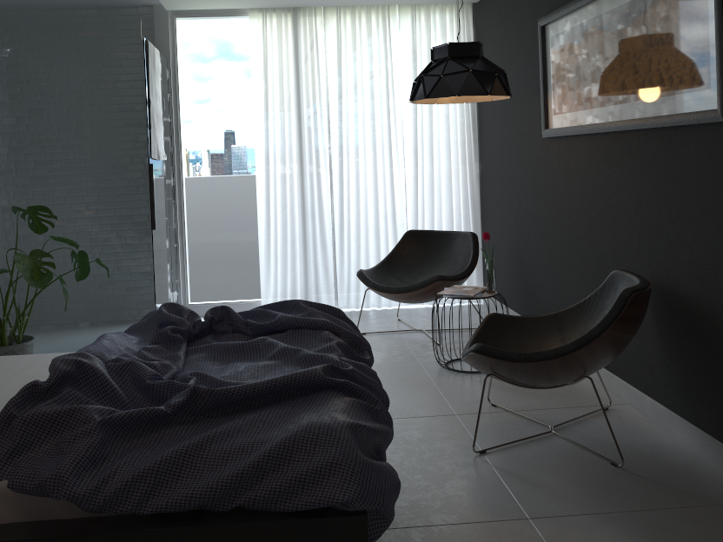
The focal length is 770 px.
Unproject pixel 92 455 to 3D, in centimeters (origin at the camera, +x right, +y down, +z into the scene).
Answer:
(-71, 49, 208)

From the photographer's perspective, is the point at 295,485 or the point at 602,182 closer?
the point at 295,485

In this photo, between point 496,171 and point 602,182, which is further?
point 496,171

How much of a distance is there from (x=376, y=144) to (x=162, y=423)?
4282 mm

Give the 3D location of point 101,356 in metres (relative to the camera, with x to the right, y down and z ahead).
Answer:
(-0.89, 0.29, 2.65)

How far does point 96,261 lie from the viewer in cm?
466

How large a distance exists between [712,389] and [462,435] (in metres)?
1.04

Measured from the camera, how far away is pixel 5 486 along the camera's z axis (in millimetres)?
2058

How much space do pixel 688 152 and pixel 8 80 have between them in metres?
4.04

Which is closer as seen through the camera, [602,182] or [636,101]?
[636,101]

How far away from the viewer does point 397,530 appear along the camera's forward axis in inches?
106

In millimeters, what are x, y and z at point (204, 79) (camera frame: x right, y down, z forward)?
(-1285, -1564, 6123)

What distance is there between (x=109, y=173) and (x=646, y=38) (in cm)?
335

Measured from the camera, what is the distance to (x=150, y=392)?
2.46m

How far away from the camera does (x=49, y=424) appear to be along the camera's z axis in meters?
2.15

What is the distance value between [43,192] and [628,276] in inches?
142

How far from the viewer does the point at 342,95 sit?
618 cm

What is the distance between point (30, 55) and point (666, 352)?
4098 millimetres

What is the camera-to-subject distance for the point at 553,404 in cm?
393

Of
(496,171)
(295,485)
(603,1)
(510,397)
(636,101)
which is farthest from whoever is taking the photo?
(496,171)

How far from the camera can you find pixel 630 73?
11.6ft

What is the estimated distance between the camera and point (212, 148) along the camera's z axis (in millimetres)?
6211

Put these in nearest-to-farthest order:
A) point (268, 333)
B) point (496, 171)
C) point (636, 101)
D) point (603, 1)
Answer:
1. point (268, 333)
2. point (636, 101)
3. point (603, 1)
4. point (496, 171)
